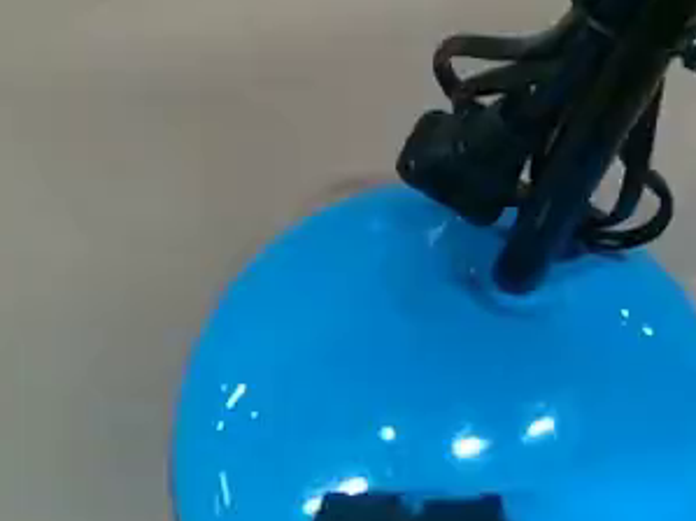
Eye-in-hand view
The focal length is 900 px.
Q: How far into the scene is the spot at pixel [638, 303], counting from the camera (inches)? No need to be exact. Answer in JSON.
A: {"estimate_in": 9}
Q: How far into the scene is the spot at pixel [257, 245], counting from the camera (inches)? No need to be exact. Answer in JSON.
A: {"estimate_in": 10}
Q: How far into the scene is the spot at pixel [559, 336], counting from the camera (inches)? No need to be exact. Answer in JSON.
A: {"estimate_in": 9}
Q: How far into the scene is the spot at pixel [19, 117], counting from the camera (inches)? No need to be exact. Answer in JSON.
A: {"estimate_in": 10}
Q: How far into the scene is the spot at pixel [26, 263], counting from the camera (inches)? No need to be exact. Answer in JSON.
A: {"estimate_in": 9}
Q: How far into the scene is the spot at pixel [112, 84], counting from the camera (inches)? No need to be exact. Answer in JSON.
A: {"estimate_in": 10}
